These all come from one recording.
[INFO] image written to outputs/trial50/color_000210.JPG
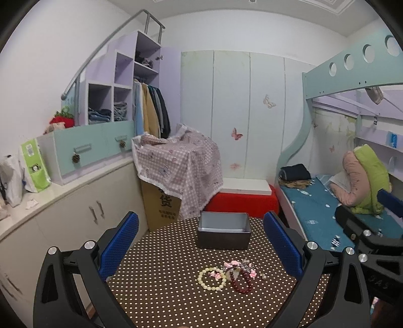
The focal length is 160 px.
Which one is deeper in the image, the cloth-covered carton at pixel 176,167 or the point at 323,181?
point at 323,181
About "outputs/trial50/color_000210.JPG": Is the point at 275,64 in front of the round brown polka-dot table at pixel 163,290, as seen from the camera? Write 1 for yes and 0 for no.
0
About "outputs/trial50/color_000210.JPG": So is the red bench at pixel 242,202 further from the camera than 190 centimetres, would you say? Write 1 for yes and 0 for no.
0
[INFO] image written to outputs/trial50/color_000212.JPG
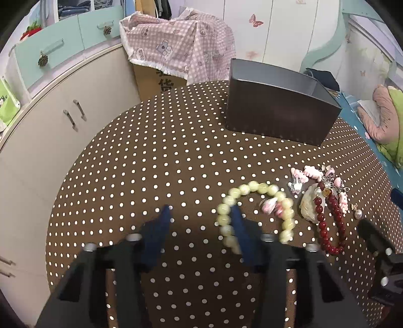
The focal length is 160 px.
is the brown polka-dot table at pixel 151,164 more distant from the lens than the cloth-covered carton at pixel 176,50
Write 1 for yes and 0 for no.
0
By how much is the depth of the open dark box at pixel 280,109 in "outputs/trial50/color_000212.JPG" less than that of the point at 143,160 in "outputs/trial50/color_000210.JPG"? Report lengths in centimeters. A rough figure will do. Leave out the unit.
96
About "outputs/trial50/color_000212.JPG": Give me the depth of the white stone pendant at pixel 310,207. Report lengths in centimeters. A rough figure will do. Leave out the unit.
12
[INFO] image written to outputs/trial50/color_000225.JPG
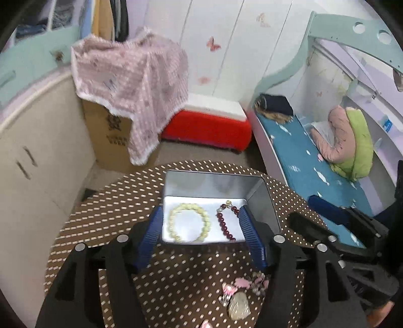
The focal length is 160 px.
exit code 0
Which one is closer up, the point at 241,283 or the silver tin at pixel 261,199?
point at 241,283
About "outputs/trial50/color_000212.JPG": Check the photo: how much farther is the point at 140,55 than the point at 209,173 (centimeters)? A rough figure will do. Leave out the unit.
50
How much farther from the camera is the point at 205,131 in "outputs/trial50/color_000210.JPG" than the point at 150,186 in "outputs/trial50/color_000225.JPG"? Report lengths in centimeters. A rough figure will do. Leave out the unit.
145
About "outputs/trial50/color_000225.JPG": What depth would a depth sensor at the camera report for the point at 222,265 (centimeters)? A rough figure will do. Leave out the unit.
19
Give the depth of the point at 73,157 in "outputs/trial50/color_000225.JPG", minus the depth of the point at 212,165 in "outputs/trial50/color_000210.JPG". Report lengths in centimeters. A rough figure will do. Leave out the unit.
-75
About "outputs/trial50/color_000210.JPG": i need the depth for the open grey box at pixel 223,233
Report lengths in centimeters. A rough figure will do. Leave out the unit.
37
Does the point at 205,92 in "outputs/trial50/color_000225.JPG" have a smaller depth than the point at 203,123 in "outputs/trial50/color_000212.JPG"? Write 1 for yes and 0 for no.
0
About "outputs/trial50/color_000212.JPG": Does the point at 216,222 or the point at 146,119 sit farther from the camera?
point at 146,119
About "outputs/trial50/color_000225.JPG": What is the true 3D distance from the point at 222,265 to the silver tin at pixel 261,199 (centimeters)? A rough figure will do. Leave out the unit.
11
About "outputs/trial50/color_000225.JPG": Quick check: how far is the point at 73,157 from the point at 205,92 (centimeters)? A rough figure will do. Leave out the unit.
124
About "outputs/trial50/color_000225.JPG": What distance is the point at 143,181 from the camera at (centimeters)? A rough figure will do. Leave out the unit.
26
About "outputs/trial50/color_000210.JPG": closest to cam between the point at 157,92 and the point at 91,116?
point at 91,116
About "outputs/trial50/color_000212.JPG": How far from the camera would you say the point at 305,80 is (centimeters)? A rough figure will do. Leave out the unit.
18
